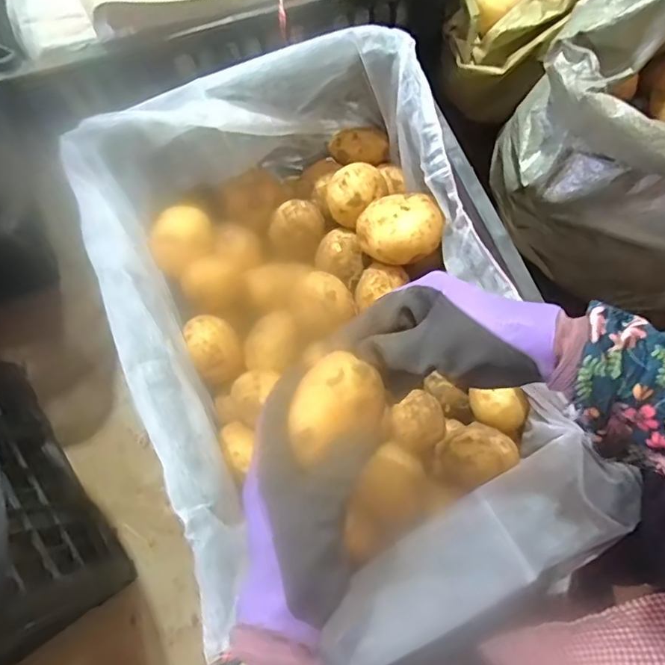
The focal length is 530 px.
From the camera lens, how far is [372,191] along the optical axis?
21.19 inches

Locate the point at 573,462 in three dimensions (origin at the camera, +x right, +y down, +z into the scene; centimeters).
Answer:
(19.1, 10.3, 41.0)

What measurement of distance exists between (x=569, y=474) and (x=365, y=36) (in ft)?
1.404

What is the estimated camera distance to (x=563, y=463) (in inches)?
16.00

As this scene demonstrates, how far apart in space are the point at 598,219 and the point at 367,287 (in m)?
0.225

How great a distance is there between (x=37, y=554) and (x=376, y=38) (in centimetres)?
59.9

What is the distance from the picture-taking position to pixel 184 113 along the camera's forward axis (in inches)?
19.20

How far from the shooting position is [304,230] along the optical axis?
56.3cm

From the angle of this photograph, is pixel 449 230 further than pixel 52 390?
No

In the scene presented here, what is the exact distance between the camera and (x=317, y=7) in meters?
0.565

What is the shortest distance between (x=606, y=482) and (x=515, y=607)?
11.7 cm

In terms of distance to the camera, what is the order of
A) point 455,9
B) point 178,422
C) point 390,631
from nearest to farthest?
point 390,631 < point 178,422 < point 455,9

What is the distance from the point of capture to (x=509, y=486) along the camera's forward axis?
1.333ft

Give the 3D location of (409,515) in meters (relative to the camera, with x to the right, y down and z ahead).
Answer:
(0.071, 0.169, 0.484)

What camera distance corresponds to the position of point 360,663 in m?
0.364

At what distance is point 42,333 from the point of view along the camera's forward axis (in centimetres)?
76.2

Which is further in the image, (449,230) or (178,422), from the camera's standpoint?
(449,230)

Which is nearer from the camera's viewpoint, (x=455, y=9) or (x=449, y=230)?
(x=449, y=230)

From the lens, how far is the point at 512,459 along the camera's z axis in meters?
0.473

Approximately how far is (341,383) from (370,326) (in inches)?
1.60

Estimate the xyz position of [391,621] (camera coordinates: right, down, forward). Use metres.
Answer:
(0.043, 0.211, 0.382)

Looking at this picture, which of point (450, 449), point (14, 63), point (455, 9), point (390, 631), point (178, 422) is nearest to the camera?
point (390, 631)

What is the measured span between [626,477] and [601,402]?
0.160m
